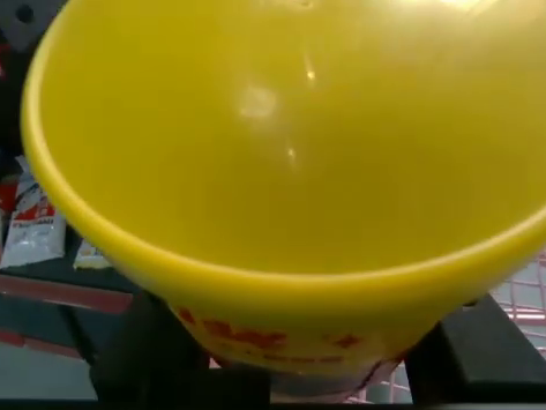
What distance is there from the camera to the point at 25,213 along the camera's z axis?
0.65 metres

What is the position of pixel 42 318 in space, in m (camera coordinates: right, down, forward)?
(-0.645, 0.316, 1.044)

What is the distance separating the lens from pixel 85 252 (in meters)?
0.58

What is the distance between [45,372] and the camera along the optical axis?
1045 millimetres

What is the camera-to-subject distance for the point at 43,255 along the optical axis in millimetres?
615

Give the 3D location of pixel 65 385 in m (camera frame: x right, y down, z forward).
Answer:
(-0.562, 0.487, 1.011)

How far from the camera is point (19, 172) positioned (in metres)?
0.75

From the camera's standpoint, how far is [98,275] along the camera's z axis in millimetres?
571

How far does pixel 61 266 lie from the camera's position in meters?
0.60

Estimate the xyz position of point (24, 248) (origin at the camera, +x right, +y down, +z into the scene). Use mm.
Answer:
(-418, 74, 630)

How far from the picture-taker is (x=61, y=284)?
0.59 meters

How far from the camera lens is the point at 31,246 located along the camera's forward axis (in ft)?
2.05
